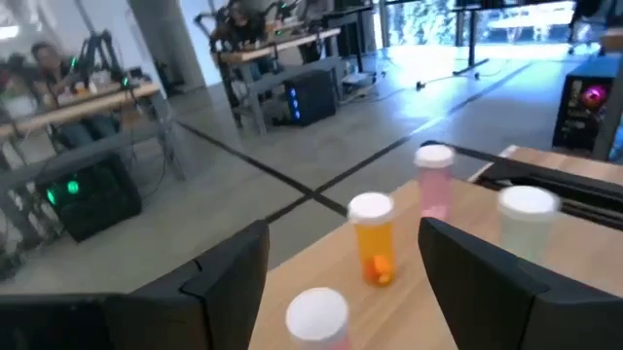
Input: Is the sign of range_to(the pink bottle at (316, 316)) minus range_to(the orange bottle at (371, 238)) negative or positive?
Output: Negative.
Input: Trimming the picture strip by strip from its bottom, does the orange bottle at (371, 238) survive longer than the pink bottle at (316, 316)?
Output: Yes.
